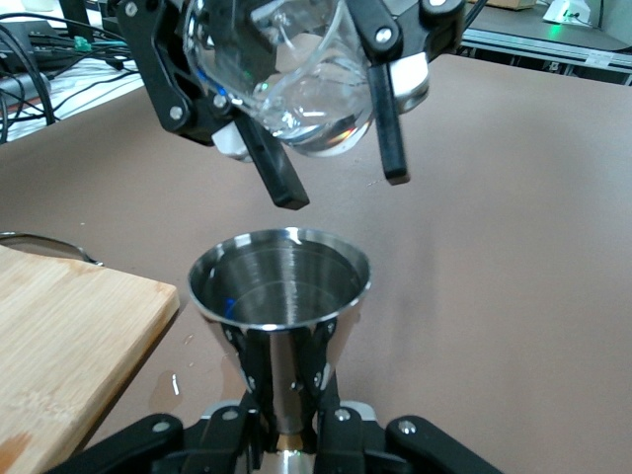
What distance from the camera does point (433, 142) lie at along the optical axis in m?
0.537

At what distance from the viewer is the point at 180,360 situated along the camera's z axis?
0.753 ft

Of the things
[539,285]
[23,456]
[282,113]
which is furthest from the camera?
[539,285]

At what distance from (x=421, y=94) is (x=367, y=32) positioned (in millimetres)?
29

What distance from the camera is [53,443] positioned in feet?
0.563

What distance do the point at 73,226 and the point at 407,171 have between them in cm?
29.7

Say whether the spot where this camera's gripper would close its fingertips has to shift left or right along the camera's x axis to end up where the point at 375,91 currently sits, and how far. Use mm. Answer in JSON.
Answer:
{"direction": "right", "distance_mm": 30}

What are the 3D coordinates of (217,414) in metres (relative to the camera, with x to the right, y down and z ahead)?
(-0.031, 0.053, 0.117)

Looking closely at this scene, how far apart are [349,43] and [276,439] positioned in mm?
133

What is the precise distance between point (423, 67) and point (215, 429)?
0.135 meters

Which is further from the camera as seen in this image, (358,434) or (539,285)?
(539,285)

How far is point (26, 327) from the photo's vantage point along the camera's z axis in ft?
0.707

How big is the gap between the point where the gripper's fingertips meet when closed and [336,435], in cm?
6.3

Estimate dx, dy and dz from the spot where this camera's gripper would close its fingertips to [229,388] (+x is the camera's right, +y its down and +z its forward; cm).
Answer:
(-4.2, 2.3, 5.5)

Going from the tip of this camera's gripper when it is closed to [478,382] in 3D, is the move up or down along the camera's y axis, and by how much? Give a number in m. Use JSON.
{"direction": "down", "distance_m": 0.027}

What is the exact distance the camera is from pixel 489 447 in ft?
0.682

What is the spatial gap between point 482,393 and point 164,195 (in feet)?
1.034

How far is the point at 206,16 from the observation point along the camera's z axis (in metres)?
0.139

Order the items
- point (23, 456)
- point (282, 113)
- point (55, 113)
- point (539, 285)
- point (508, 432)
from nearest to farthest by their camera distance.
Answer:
point (282, 113) → point (23, 456) → point (508, 432) → point (539, 285) → point (55, 113)

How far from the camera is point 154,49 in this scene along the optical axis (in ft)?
0.507

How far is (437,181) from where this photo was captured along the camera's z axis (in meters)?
0.449

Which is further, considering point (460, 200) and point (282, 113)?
point (460, 200)

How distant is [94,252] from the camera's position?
29.4cm

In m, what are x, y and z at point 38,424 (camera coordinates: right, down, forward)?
(-0.131, 0.085, 0.177)

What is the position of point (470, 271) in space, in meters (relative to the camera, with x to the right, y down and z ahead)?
(0.129, 0.026, 0.325)

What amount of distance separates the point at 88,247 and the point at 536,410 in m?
0.334

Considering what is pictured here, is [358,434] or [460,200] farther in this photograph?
[460,200]
